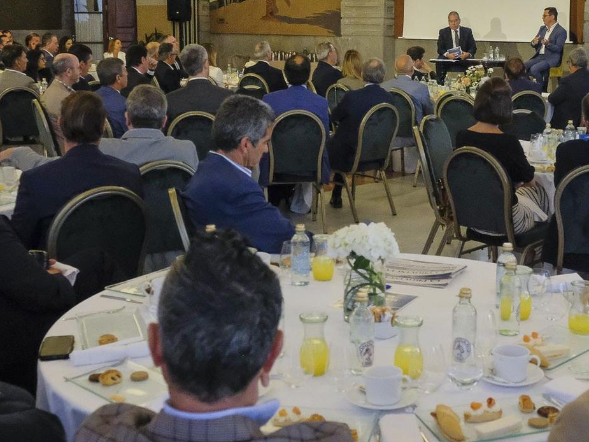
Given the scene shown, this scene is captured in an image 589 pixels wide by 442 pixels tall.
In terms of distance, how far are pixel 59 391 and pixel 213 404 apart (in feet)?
3.08

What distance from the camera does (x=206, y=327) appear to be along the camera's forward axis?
4.82ft

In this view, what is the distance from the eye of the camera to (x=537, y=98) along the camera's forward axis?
323 inches

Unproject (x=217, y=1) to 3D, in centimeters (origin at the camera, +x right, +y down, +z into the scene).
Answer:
(-148, -426, 1744)

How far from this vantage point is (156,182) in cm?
429

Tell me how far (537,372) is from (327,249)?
963mm

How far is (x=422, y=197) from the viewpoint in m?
8.46

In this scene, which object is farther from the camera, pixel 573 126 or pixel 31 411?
pixel 573 126

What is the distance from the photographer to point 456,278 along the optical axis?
313 cm

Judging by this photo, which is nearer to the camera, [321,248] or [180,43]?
[321,248]

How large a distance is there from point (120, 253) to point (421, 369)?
1796 mm

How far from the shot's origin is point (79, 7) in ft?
64.6

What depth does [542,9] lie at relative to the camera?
1264 cm

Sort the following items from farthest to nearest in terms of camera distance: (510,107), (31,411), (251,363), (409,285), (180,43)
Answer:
(180,43) > (510,107) > (409,285) > (31,411) > (251,363)

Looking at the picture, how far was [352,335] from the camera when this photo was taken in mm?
2409

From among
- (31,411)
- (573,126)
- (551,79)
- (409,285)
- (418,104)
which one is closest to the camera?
(31,411)

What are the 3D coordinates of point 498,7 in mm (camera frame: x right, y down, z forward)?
(3075, -3219, 13109)

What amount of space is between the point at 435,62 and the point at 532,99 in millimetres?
4557

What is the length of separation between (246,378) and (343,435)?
19 centimetres

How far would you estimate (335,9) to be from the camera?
1559 cm

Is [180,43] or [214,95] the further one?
[180,43]

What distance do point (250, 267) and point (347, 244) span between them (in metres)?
1.22

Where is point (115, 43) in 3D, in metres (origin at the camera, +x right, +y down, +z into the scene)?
(-2.74, -2.75, 14.09)
